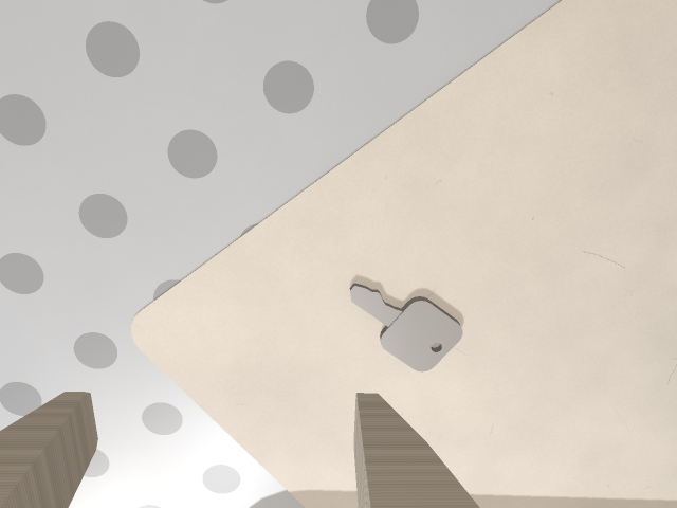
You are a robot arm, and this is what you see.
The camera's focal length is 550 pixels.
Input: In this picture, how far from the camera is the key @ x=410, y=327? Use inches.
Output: I'd estimate 7.6 in.
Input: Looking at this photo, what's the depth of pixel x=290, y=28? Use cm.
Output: 15.9 cm, roughly.
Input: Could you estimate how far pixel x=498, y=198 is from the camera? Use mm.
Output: 181 mm.
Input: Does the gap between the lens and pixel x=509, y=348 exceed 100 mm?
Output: Yep.
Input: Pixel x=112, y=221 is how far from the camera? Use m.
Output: Depth: 0.179 m.
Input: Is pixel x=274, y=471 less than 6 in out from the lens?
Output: Nope.
